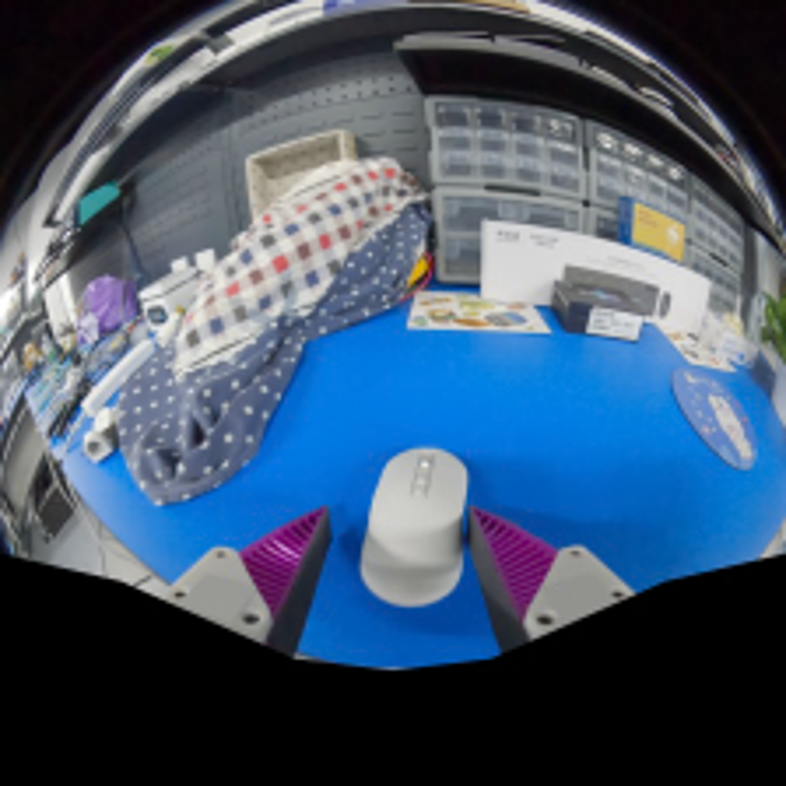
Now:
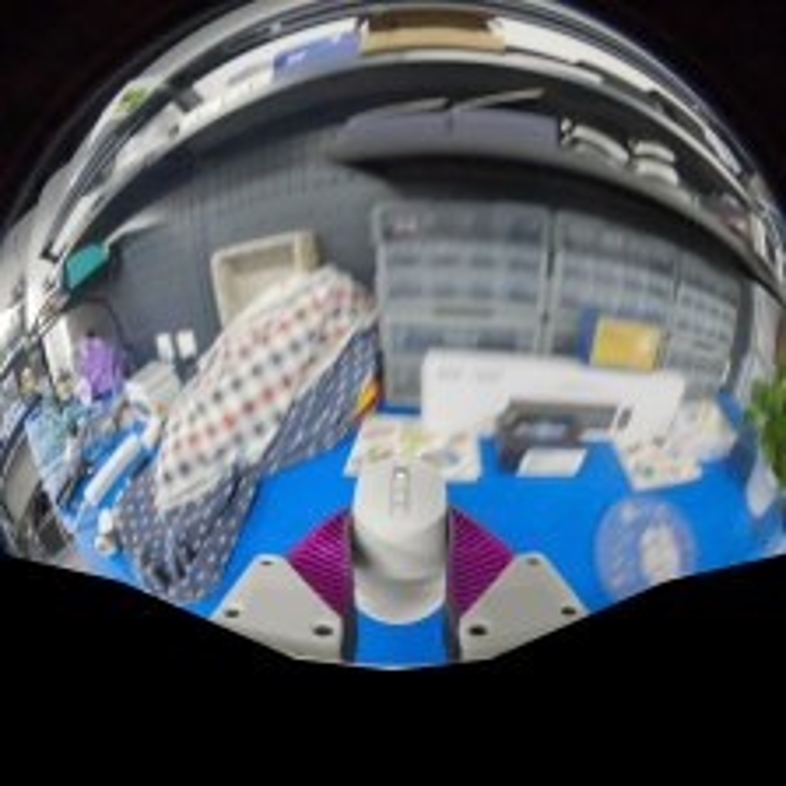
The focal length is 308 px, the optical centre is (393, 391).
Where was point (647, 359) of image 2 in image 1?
[677, 249]
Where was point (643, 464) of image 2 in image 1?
[689, 348]
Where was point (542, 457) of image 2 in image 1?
[606, 316]
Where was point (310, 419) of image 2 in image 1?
[367, 275]
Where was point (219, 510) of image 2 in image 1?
[259, 364]
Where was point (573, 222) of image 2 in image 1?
[601, 130]
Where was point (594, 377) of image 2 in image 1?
[636, 255]
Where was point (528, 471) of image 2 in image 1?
[596, 327]
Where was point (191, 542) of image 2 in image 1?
[218, 402]
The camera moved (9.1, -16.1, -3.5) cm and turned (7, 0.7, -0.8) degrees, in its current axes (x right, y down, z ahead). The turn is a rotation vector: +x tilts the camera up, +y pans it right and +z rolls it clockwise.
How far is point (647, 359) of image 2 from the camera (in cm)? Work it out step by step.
In image 1: (677, 249)
Lens distortion: too large to triangulate
Depth by eye ~ 38.4 cm
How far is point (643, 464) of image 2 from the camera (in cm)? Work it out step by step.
In image 1: (689, 348)
Lens distortion: too large to triangulate
Depth by eye ~ 40.1 cm
